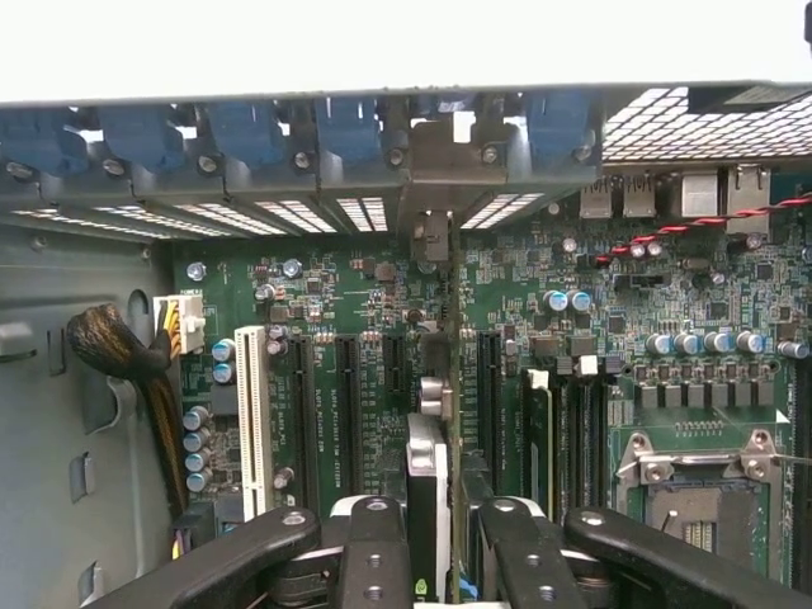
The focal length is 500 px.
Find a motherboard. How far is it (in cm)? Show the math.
Position in the image: (629, 386)
Edge pixels: (189, 354), (795, 396)
Apparent size = sqrt((795 - 189)^2 + (396 - 354)^2) = 607 px
True size ≈ 27.2 cm
Distance from the camera = focal length * true size / apparent size = 500 * 27.2 / 607 = 22.4 cm
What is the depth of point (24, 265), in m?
0.140
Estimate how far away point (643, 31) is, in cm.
6.7
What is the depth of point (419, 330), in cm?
21.9
